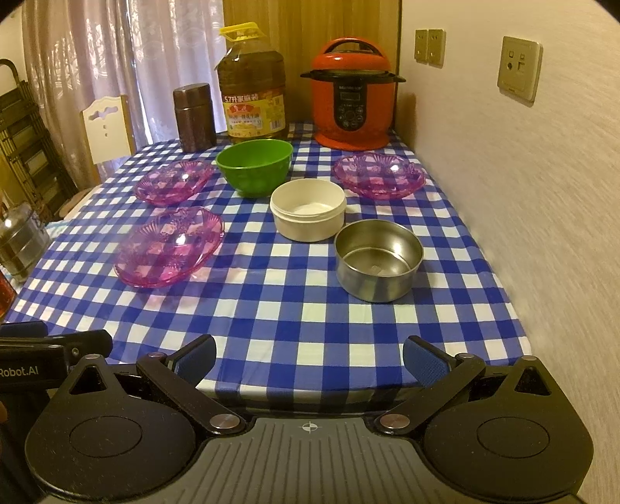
**Question:** Which side of the frame, left or right, would you cut away to lose the red pressure cooker while keeping the brown canister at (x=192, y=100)?
**Answer:** right

**Question:** If the arm reached for the image centre instead of the brown canister, which way would it be off from the brown canister, right or left?
**Answer:** right

